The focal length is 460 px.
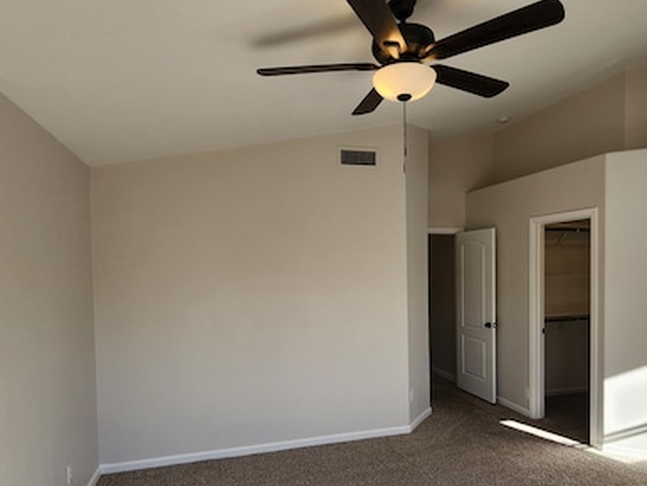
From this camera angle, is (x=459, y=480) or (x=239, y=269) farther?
(x=239, y=269)

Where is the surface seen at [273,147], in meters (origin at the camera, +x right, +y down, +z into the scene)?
(-0.43, -0.82, 4.10)

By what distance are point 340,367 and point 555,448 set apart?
1991mm

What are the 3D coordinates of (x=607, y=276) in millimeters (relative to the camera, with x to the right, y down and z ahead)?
(2332, 280, 3678)

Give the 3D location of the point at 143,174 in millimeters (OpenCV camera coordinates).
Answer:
(-1441, -543, 3814)

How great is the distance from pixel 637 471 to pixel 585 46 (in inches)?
125

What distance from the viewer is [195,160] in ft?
12.9

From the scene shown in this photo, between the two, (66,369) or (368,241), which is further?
(368,241)

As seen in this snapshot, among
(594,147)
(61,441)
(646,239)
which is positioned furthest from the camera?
(594,147)

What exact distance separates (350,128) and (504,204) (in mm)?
1949

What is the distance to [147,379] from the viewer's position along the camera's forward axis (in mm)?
3756

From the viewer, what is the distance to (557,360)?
17.9 feet

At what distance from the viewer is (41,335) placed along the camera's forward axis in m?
2.54

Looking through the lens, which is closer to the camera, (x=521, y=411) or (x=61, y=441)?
(x=61, y=441)

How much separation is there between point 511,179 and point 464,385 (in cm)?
257

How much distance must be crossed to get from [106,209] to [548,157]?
427 centimetres

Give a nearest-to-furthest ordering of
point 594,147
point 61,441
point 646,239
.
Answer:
point 61,441
point 646,239
point 594,147

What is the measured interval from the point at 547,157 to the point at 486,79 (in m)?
2.96

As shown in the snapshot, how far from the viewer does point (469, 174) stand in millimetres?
5653

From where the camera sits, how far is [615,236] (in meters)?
3.67

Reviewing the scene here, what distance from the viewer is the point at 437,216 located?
553 cm

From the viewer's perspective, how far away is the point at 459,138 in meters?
5.63

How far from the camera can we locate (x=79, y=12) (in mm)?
1729
